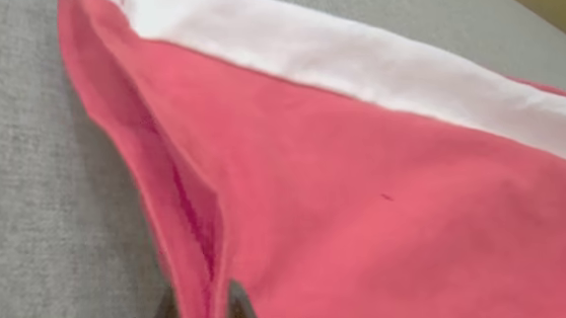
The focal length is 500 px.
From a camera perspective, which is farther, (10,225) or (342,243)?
(342,243)

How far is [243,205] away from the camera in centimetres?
12.3

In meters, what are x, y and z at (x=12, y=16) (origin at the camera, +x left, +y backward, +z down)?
(0.071, -0.130, -0.038)

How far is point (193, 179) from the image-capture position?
4.36 inches

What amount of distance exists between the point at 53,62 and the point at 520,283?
168 millimetres

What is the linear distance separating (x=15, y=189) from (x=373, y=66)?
0.397ft

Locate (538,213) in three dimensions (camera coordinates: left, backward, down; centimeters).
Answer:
(-9.3, -19.7, 2.1)

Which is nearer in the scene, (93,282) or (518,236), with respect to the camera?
(93,282)

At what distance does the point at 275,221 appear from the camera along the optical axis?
12.9 centimetres

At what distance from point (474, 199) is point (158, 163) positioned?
0.11 meters

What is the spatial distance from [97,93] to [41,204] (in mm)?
32

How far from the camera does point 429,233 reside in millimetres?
157

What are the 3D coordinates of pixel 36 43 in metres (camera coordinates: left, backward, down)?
(0.065, -0.129, -0.031)

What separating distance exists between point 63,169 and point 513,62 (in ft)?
0.98

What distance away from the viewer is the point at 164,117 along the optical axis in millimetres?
117

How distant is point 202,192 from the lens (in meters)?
0.11

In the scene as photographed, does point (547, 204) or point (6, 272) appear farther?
point (547, 204)

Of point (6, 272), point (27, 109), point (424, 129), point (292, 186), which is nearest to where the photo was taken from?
point (6, 272)

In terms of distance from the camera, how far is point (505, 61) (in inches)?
13.03

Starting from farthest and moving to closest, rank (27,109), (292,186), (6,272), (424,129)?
(424,129)
(292,186)
(27,109)
(6,272)

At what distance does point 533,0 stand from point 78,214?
0.66 m

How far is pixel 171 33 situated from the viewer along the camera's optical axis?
143 mm

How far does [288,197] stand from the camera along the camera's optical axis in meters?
0.14
